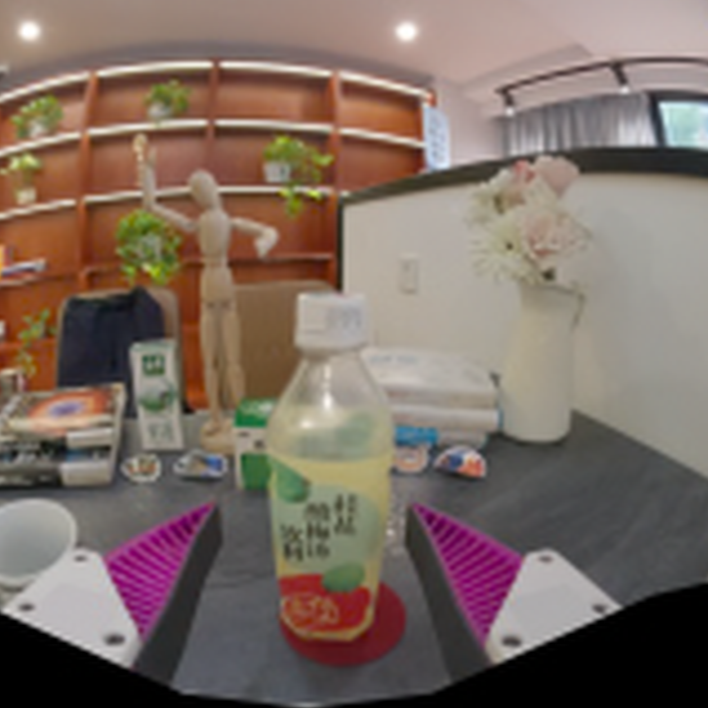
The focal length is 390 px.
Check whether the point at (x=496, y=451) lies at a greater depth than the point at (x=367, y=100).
no
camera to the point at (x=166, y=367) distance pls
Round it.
Approximately 0.4 m.
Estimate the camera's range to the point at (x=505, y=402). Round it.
Depth: 0.5 m.
